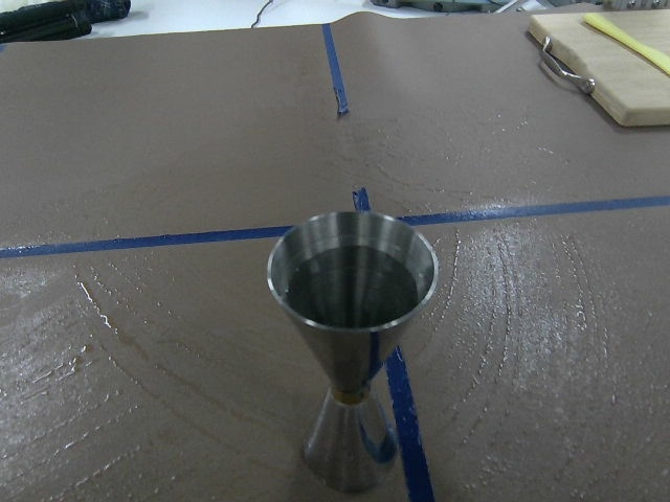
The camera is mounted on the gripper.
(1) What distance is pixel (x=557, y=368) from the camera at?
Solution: 24.3 centimetres.
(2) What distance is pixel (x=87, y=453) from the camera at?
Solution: 21.8 centimetres.
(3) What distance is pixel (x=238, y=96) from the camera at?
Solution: 47.4 centimetres.
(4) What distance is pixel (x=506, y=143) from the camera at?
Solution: 39.6 centimetres.
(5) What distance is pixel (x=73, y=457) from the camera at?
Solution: 21.7 centimetres.
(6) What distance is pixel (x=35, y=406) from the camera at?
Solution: 23.7 centimetres.
